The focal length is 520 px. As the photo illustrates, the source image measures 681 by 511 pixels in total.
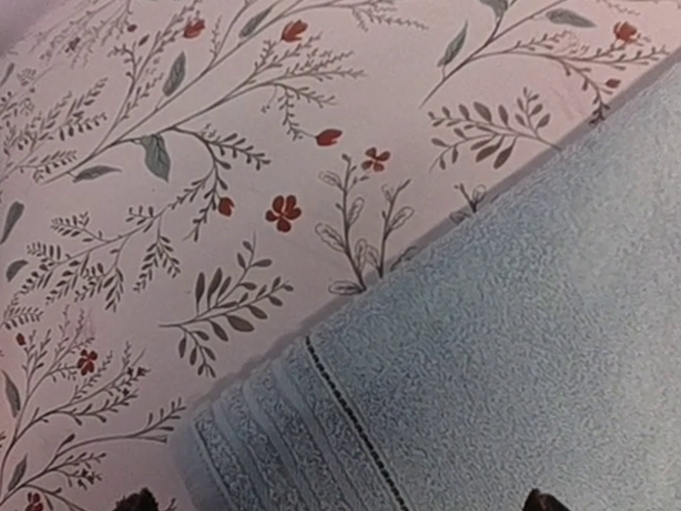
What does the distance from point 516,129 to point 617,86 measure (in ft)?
0.16

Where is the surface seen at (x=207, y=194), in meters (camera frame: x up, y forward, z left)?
(0.029, 0.244, 0.064)

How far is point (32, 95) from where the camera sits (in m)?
0.34

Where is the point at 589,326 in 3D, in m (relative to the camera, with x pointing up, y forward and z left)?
(-0.025, 0.168, -0.087)

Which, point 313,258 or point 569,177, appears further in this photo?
point 313,258

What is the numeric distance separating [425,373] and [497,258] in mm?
50

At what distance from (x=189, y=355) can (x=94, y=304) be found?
0.07 meters

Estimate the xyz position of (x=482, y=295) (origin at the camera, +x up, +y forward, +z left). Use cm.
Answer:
(-1.4, 18.5, -5.2)

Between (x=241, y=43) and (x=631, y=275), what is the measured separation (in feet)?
0.74

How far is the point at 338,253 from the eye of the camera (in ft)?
0.69

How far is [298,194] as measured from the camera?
22.6cm

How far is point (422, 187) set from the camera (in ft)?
0.68

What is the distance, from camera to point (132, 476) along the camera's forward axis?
213 mm

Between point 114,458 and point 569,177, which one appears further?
point 114,458

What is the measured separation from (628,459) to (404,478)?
0.259 feet

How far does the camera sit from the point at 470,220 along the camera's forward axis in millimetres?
195

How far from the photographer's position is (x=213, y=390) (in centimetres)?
21.2

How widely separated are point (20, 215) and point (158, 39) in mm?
146

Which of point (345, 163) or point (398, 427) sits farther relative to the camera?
point (345, 163)

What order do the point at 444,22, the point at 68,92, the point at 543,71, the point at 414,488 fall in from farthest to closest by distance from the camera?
1. the point at 68,92
2. the point at 444,22
3. the point at 543,71
4. the point at 414,488

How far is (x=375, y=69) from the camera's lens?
23.3 centimetres

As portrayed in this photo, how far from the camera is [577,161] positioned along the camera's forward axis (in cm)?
18.7

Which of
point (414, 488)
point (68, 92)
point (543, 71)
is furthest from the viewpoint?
point (68, 92)
